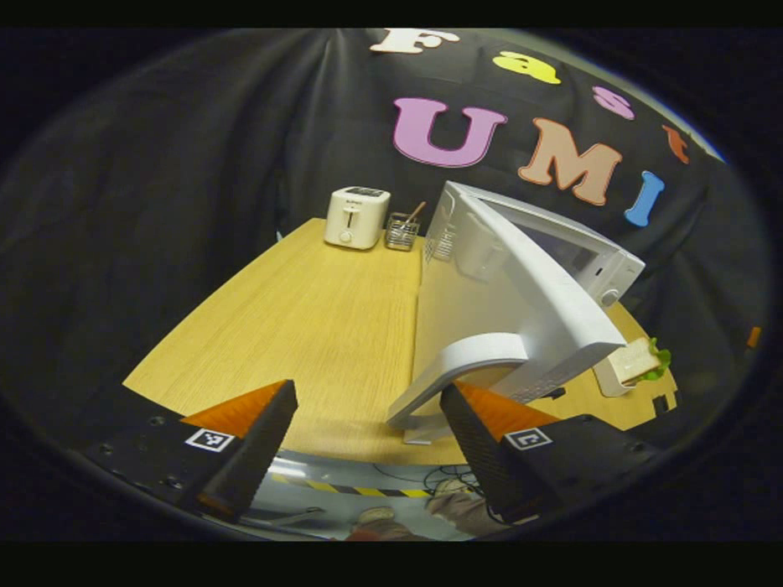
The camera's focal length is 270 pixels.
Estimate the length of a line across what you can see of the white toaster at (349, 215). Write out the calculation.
True size: about 13.0 cm
Edge pixels: (328, 211), (383, 222)
Size in pixels = sqrt((383 - 328)^2 + (222 - 211)^2) = 56 px
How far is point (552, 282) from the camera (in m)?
0.12
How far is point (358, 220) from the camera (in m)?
0.57
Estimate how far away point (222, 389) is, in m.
0.26
